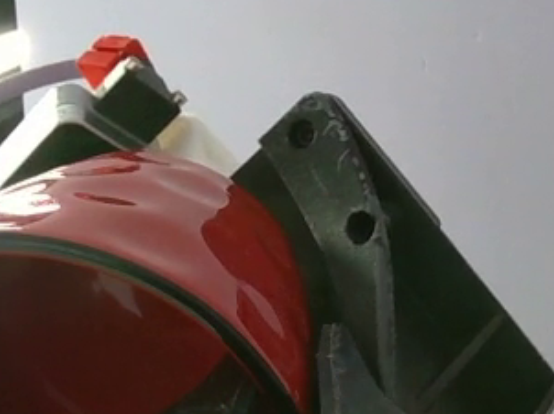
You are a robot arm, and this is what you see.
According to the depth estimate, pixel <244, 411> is 9.6 centimeters from the camera.
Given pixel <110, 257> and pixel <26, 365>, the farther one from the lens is pixel <26, 365>.
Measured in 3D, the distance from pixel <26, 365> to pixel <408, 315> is 9.0 centimeters.
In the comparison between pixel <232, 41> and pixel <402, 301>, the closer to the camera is pixel <402, 301>.
